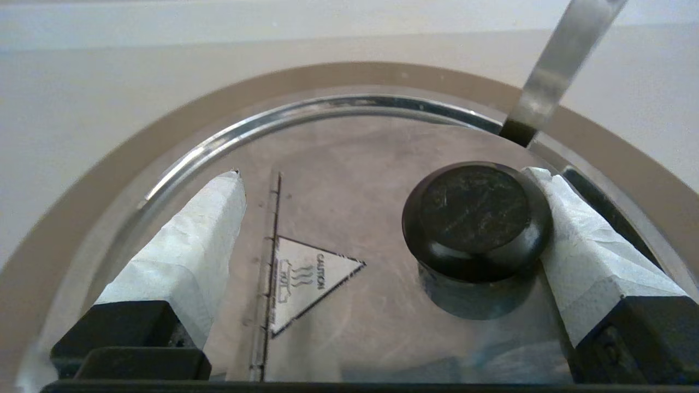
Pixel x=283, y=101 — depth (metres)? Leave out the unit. 0.209
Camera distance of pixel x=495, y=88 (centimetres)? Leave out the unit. 21.7
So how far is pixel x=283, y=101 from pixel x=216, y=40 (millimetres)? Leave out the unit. 102
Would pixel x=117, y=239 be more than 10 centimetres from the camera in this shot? Yes.
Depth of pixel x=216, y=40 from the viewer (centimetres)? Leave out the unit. 26.4
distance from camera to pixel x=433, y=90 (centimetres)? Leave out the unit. 21.8
